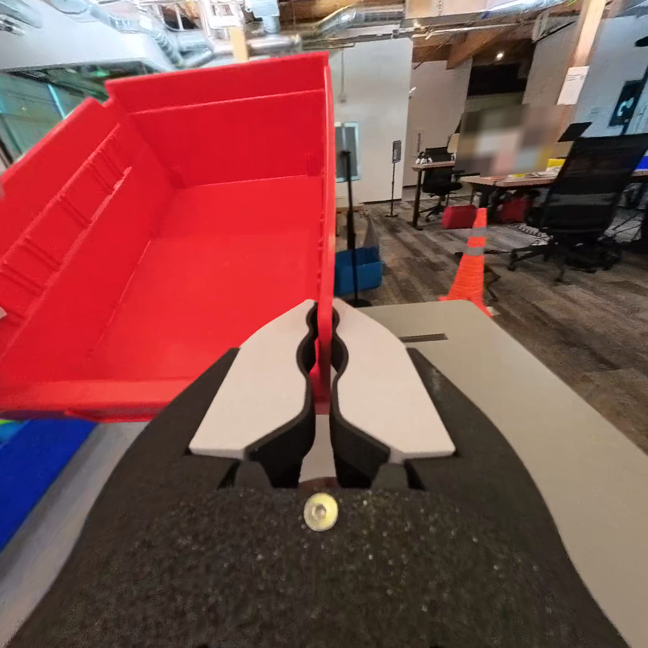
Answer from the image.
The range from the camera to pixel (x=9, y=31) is 137.9 in.
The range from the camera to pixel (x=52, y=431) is 14.6 in.
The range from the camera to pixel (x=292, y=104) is 10.4 in.
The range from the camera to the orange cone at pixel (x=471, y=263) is 71.5 in.
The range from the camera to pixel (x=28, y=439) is 13.3 in.
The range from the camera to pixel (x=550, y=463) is 13.8 in.
